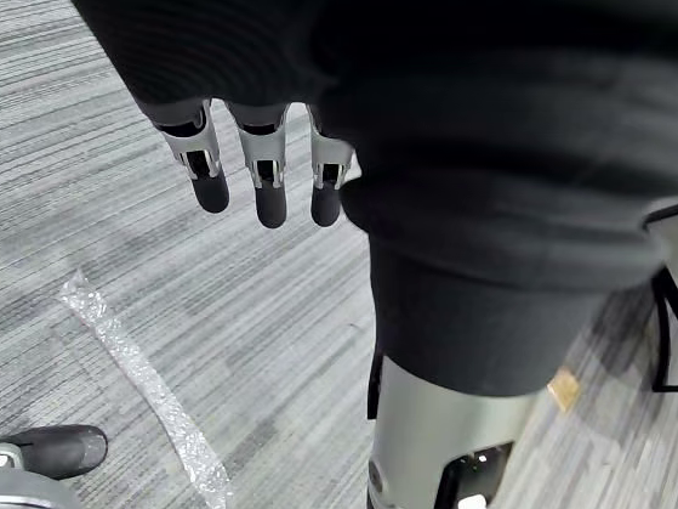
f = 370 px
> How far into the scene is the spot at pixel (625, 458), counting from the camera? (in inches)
42.8
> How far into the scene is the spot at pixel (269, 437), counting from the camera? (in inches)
23.5
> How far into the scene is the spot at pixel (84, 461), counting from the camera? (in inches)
16.7
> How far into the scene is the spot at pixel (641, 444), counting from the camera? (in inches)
45.5
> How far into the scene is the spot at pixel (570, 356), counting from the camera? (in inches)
42.7
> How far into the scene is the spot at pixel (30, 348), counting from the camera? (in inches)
19.3
